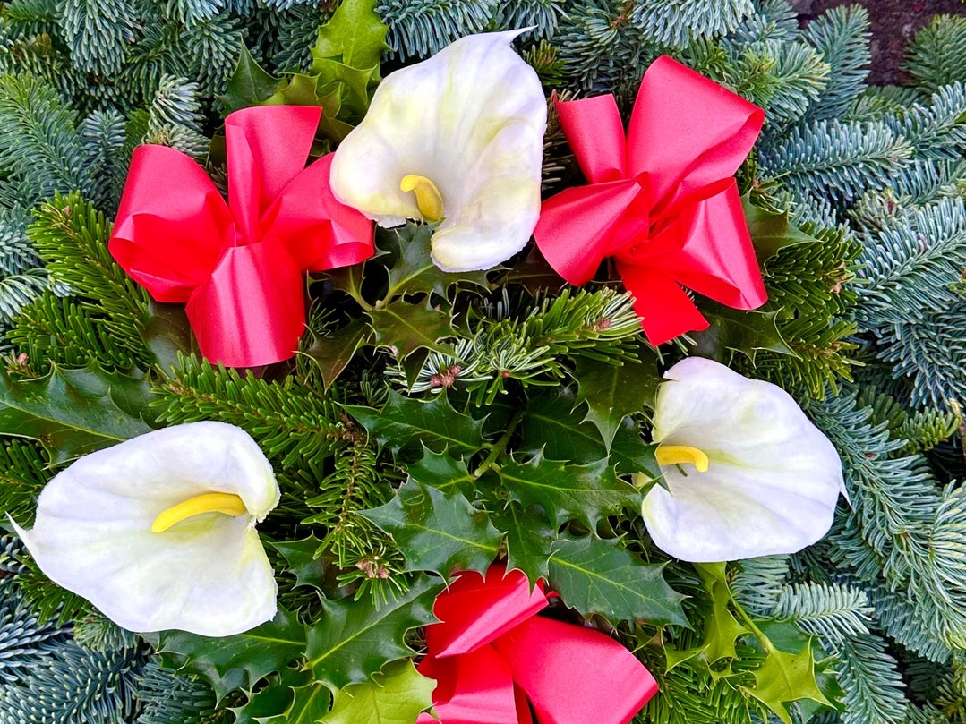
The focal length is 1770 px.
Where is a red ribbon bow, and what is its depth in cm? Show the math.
Pixel: (660, 200)
Opposite edges: (657, 60), (662, 339)
Size in the image = sqrt((662 - 657)^2 + (339 - 60)^2) = 279 px
Physical size: about 10.1 cm
Depth = focal length * physical size / size in the image = 1770 * 10.1 / 279 = 64.1 cm
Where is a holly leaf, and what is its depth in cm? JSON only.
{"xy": [53, 405], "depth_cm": 61.3}
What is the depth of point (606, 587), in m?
0.629
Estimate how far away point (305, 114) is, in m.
0.634
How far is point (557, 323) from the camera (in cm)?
61.2
